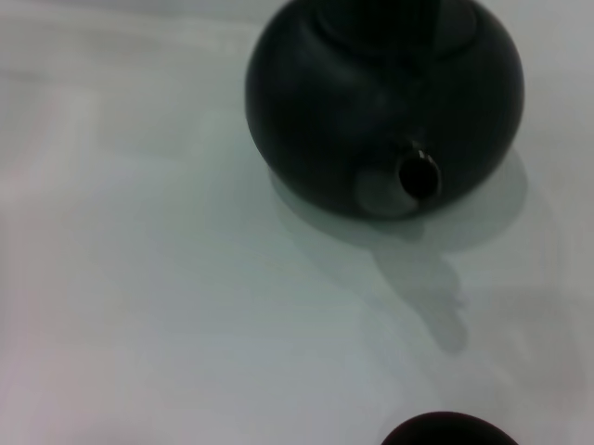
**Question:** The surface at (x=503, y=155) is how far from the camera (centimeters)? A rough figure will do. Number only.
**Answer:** 25

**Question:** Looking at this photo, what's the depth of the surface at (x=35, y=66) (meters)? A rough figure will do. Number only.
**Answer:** 0.36

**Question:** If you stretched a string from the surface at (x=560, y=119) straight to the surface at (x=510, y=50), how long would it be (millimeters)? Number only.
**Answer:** 121

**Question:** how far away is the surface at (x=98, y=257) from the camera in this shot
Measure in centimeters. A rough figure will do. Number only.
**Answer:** 26

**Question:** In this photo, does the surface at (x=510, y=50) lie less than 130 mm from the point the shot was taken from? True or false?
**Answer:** false

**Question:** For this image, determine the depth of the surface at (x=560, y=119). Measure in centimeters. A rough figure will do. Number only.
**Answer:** 35

